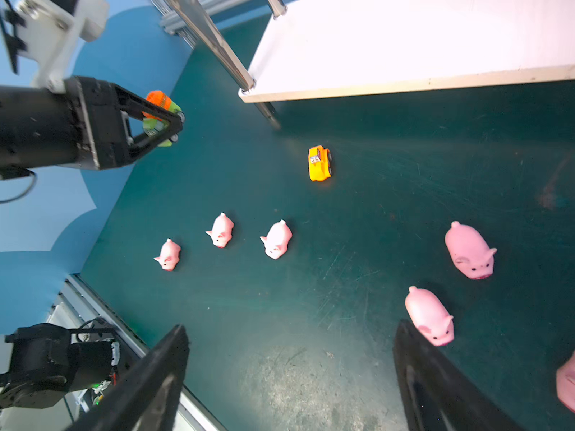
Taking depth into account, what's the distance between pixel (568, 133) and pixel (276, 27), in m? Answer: 0.430 metres
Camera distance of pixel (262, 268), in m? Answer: 0.355 metres
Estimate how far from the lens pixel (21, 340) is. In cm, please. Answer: 31.8 centimetres
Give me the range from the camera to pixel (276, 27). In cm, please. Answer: 42.4 centimetres
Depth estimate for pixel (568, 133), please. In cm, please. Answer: 23.8 centimetres
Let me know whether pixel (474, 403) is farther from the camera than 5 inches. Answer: No
